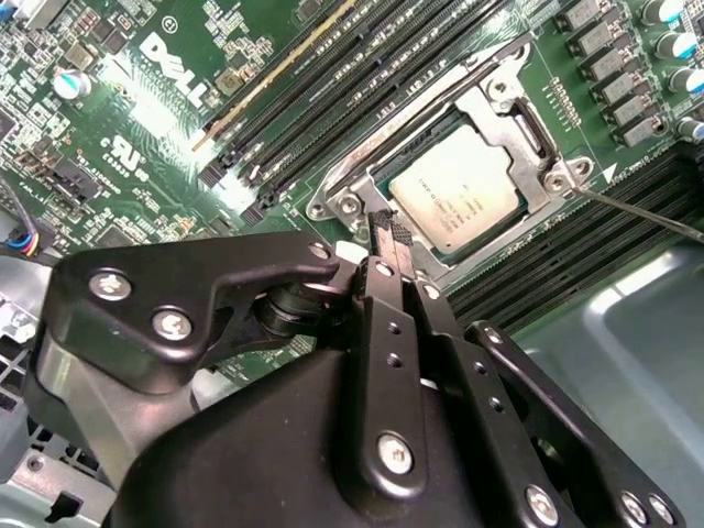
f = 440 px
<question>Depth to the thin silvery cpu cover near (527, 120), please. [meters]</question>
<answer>~0.164 meters.</answer>
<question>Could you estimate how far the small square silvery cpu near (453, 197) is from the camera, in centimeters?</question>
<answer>~17.1 centimeters.</answer>
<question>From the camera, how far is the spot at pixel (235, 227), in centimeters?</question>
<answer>~18.2 centimeters.</answer>
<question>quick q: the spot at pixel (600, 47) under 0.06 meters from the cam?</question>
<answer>No.</answer>
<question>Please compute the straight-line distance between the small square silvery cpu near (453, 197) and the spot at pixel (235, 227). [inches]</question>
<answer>~3.5 inches.</answer>
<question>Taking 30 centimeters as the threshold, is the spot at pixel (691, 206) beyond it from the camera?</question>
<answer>No.</answer>
